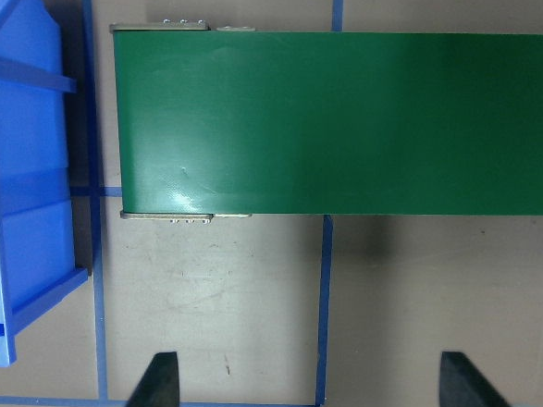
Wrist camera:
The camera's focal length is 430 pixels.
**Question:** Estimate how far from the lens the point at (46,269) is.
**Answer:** The point at (46,269) sits about 39.1 cm away.

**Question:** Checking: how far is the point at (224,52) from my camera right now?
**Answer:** Roughly 35.0 cm from the viewpoint.

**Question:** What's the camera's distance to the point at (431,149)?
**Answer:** It's about 35.8 cm away.

